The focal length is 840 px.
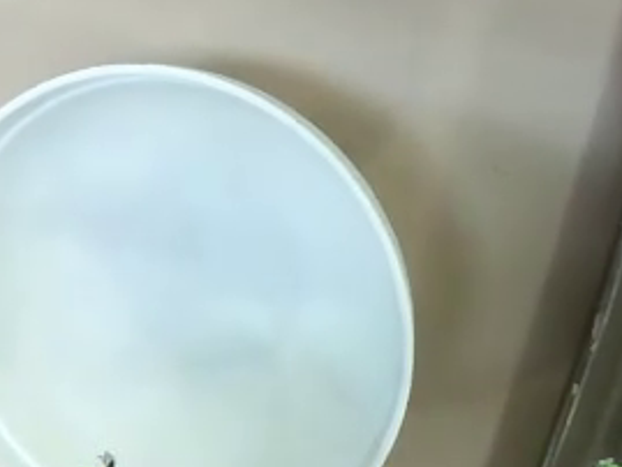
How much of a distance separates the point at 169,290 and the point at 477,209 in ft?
0.274

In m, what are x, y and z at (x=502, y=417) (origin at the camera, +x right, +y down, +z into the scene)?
(0.050, 0.048, 0.213)

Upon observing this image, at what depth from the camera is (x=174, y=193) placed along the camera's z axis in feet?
0.708

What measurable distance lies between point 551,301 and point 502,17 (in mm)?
71

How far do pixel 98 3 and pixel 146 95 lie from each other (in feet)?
0.100

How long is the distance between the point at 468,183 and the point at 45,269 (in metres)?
0.118

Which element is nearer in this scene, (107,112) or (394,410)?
(394,410)

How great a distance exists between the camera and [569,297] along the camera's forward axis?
0.203m

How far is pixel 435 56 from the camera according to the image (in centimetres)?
19.6

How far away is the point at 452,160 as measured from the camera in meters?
0.201

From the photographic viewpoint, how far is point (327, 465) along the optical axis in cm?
19.0

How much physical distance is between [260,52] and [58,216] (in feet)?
0.236

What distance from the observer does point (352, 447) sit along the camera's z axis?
187 millimetres

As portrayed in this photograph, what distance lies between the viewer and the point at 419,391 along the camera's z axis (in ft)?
0.710

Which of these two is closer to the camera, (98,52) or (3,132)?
(3,132)

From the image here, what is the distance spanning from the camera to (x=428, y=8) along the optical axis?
19.4cm

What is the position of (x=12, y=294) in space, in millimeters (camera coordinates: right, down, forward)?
(-86, 17, 233)

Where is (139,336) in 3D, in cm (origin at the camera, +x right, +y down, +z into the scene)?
(-4.7, 2.8, 22.7)

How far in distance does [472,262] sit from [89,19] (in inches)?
4.60

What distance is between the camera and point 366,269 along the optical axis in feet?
0.683

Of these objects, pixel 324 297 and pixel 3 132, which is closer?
pixel 3 132
